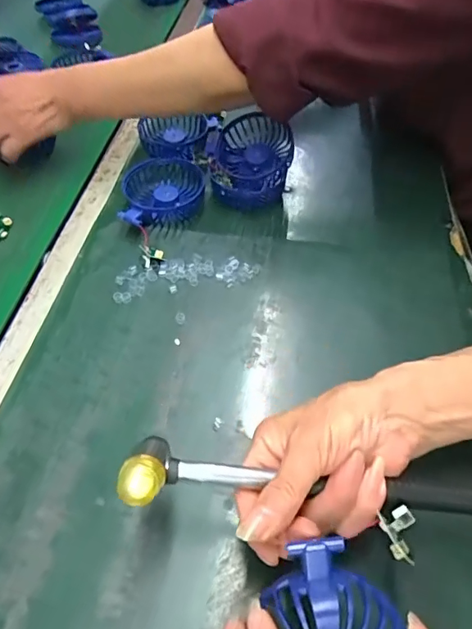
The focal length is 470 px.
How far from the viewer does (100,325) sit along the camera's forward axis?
0.44 meters

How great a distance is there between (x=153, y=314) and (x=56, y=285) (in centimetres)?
11.0

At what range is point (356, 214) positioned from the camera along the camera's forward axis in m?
0.53

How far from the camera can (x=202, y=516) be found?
340mm

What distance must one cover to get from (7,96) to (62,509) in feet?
1.38

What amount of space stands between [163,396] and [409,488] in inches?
7.92

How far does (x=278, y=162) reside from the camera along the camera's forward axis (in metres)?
0.52

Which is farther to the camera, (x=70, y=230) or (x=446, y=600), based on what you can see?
(x=70, y=230)

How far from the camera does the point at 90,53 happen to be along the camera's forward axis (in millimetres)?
705

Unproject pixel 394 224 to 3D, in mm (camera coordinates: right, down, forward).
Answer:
(176, -100, 508)

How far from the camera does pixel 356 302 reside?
1.512ft

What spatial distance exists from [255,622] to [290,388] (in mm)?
193

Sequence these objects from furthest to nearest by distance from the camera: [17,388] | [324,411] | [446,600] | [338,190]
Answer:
1. [338,190]
2. [17,388]
3. [446,600]
4. [324,411]

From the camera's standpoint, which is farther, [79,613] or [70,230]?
[70,230]

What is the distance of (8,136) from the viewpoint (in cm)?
52.6

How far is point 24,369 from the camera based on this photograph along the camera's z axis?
0.41m

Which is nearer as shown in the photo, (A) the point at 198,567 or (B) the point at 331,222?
(A) the point at 198,567

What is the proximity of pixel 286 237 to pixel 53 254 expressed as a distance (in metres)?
0.24

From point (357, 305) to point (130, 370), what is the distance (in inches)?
8.76

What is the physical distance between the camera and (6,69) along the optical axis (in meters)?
0.74

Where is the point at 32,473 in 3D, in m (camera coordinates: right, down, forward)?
(-0.148, 0.116, 0.358)

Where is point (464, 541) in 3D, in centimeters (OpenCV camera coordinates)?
(16.0, 15.9, 33.1)

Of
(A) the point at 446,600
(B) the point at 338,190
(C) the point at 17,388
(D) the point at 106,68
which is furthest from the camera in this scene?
(B) the point at 338,190
